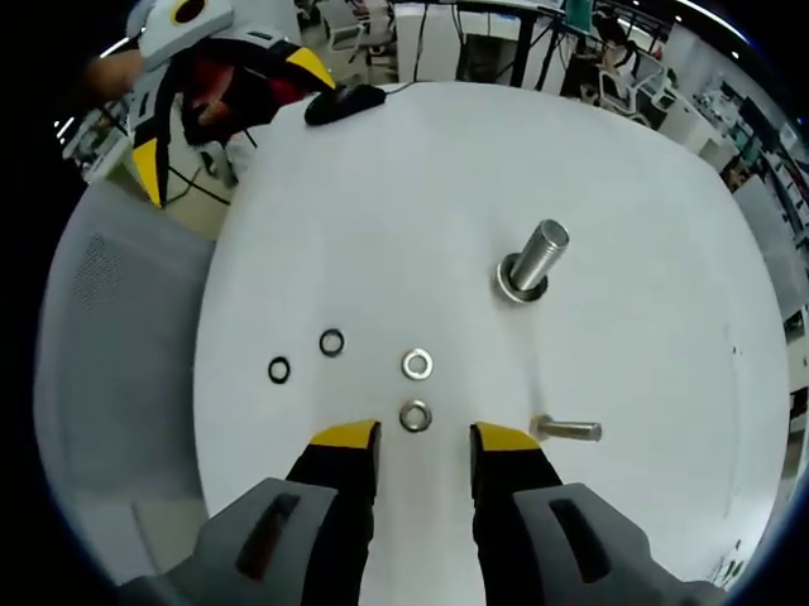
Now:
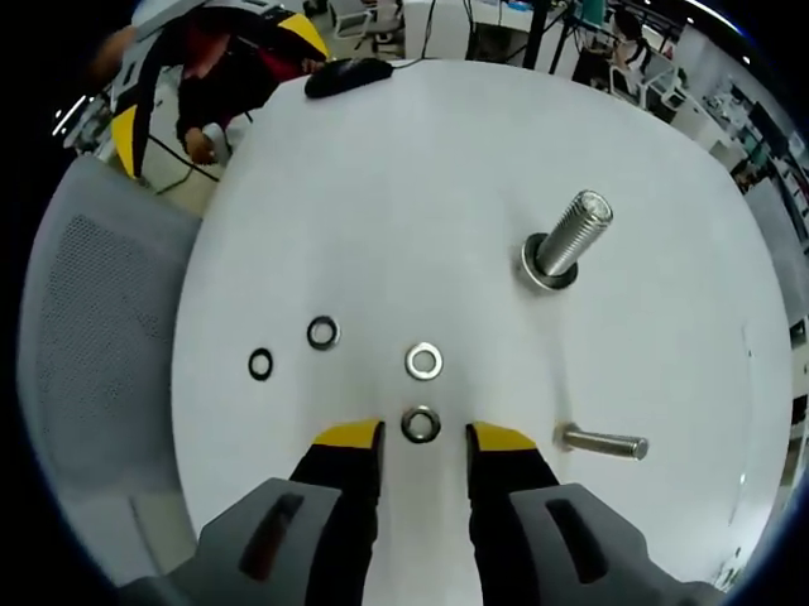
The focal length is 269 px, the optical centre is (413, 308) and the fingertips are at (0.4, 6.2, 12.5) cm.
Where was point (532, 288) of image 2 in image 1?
[508, 301]
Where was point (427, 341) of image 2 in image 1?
[420, 347]
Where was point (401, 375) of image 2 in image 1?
[398, 376]
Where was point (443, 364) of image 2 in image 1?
[433, 366]
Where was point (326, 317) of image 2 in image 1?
[335, 330]
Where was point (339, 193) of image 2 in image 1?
[340, 220]
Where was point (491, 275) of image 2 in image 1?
[472, 290]
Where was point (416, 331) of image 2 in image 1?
[409, 339]
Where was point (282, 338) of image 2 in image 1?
[297, 348]
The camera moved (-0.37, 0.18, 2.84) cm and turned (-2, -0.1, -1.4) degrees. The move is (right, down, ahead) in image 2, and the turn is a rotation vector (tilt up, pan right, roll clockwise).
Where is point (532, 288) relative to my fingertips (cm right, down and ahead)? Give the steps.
Same point in image 1: (508, 301)
Lens distortion: too large to triangulate
Depth ~ 14.4 cm
Right of the camera ~ 6.9 cm
Down from the camera ~ -1.2 cm
Offset = (right, down, depth) - fingertips = (6.9, -1.2, 14.4) - (0.4, 6.2, 12.5) = (6.5, -7.4, 1.9) cm
Is that point where the fingertips would close? no
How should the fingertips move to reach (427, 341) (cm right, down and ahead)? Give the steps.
Same point in image 1: (420, 347)
Lens distortion: small
Without the rotation = (420, 347) rotated by (2, 0.1, 1.4) degrees = (420, 338)
Shift in x = 420 - 427 = -7 px, too small to triangulate
Depth ~ 13.6 cm
Right of the camera = (x - centre x) * depth / focal length = (427 - 413) * 13.6 / 269 = 0.7 cm
Down from the camera = (y - centre y) * depth / focal length = (341 - 308) * 13.6 / 269 = 1.7 cm
Offset = (right, down, depth) - fingertips = (0.7, 1.7, 13.6) - (0.4, 6.2, 12.5) = (0.3, -4.5, 1.1) cm
Is that point where the fingertips would close? no
